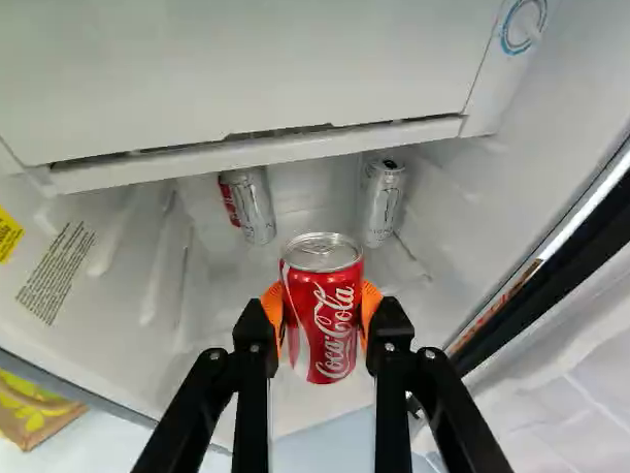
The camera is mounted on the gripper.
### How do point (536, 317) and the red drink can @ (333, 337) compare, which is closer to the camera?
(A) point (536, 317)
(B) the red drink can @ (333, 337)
B

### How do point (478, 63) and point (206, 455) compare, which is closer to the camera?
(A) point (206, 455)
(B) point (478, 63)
B

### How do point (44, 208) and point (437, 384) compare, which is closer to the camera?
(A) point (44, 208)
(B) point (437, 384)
B

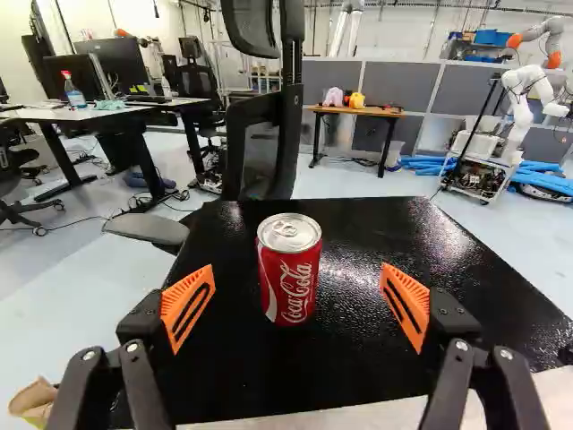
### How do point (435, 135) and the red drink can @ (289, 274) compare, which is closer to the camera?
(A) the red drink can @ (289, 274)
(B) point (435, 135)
A

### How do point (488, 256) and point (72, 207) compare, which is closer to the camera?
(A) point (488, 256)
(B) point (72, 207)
A

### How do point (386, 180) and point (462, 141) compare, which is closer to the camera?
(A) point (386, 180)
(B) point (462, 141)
B

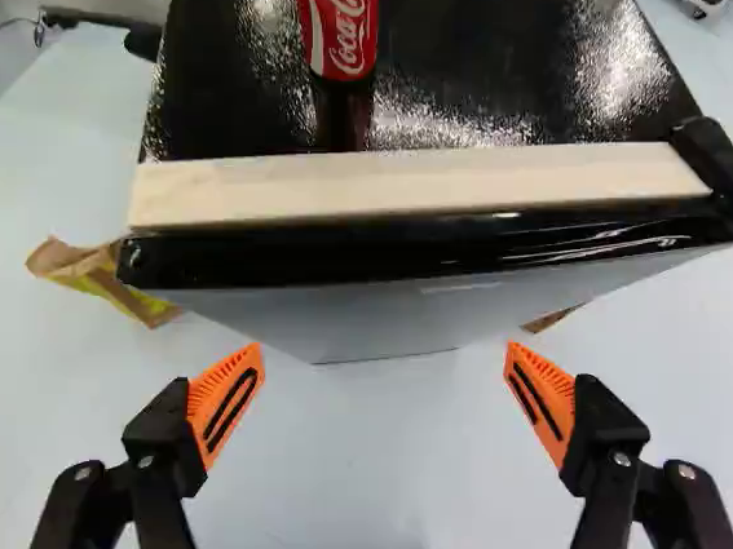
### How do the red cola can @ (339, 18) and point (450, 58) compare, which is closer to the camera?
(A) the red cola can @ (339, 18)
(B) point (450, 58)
A

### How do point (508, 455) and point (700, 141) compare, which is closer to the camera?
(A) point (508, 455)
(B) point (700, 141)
B

